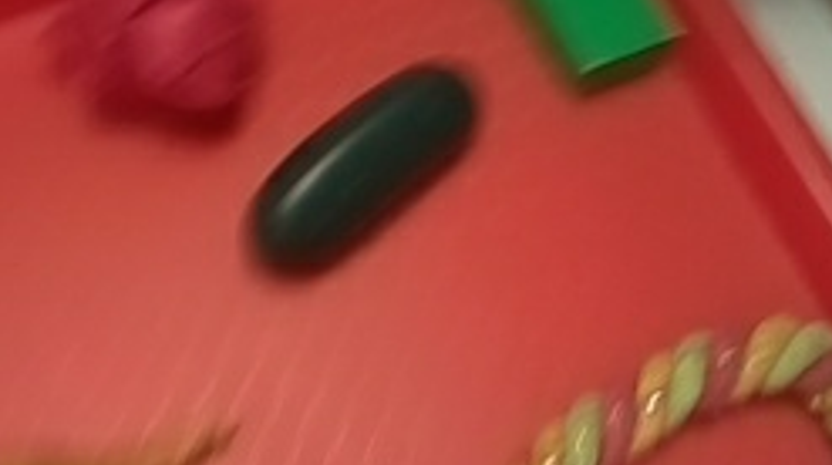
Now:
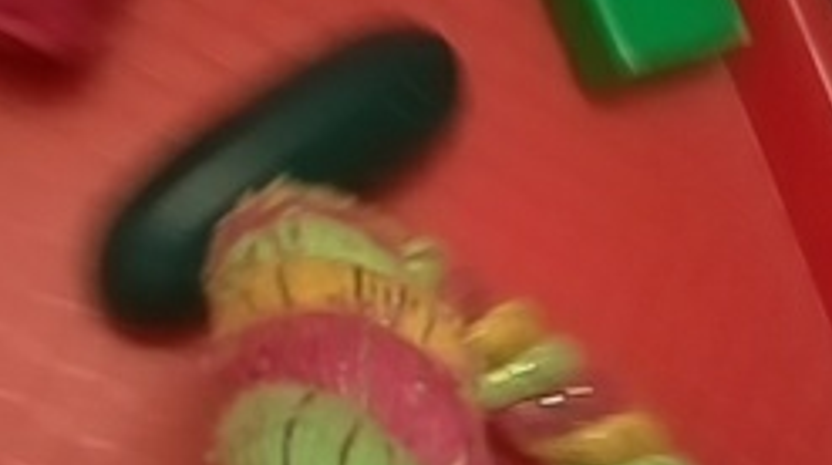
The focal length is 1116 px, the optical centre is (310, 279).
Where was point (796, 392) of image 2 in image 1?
[755, 283]
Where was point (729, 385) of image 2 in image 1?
[701, 282]
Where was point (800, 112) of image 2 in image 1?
[729, 88]
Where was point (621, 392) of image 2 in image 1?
[619, 292]
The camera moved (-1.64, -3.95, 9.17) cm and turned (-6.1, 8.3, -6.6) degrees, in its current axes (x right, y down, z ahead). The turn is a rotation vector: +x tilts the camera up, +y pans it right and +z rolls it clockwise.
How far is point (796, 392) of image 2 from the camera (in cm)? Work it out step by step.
Match in image 1: (755, 283)
Lens distortion: small
Without the rotation = (755, 283) rotated by (6.1, -8.3, 6.6) degrees = (581, 206)
Parallax in x = 581 - 796 = -215 px
Pixels from centre = 581 - 310 = 271 px
Depth = (focal length * move right - pixels from centre * move ahead) / parallax = (1116 * (-1.64) - 271 * 9.17) / (-215) = (-1830.24 - 2485.07) / (-215) = -4315.31 / (-215) = 20.1 cm
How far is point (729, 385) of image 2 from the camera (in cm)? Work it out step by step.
Match in image 1: (701, 282)
Lens distortion: small
Without the rotation = (701, 282) rotated by (6.1, -8.3, 6.6) degrees = (532, 199)
Parallax in x = 532 - 729 = -197 px
Pixels from centre = 532 - 310 = 222 px
Depth = (focal length * move right - pixels from centre * move ahead) / parallax = (1116 * (-1.64) - 222 * 9.17) / (-197) = (-1830.24 - 2035.74) / (-197) = -3865.98 / (-197) = 19.6 cm
